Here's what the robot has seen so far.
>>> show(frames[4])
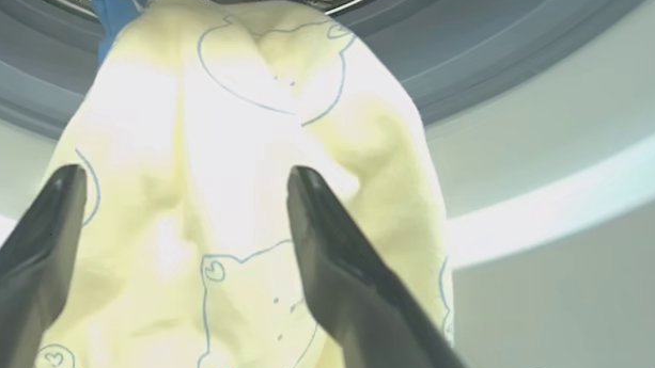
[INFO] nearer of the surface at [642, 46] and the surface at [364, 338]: the surface at [364, 338]
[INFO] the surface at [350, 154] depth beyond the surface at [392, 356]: 12.9 cm
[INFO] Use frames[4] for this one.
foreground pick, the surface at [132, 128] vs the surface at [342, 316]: the surface at [342, 316]
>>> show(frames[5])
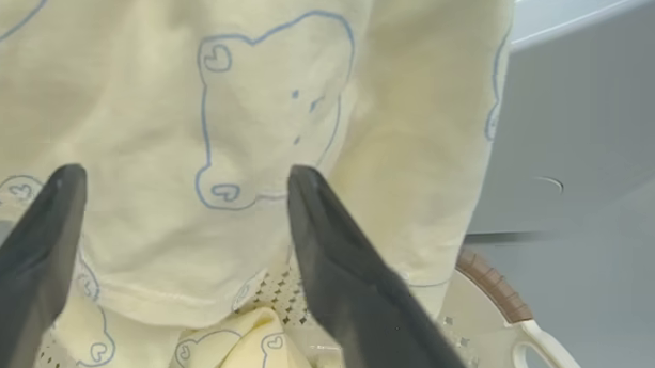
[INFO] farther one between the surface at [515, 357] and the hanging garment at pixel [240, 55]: the surface at [515, 357]
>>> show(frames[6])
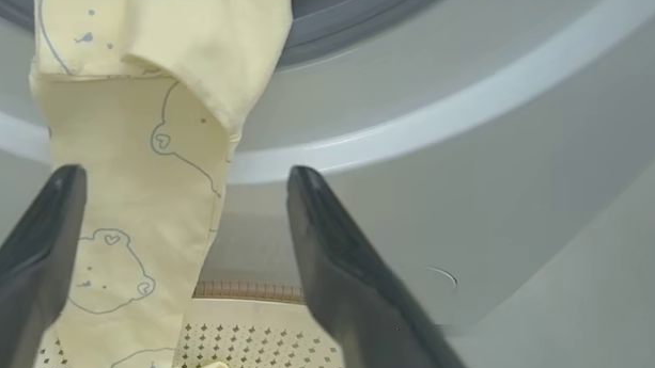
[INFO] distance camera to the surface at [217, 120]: 26.3 cm
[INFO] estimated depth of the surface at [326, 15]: 26.5 cm
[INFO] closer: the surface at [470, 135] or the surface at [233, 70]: the surface at [233, 70]
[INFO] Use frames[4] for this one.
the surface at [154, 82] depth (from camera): 17.6 cm
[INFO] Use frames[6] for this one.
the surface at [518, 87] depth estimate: 31.2 cm
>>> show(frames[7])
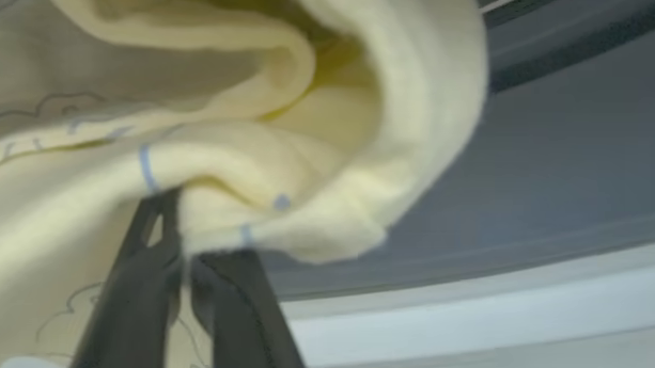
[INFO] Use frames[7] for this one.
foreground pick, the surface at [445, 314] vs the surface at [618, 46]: the surface at [618, 46]
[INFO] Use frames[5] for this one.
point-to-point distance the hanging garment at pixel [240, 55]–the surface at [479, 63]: 8.6 cm
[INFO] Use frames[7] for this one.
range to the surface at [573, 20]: 17.6 cm
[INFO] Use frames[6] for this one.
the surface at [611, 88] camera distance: 32.1 cm
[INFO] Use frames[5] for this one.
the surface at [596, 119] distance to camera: 31.6 cm
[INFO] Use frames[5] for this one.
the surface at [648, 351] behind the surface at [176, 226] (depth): 30.6 cm
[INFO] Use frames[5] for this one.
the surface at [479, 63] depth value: 19.1 cm
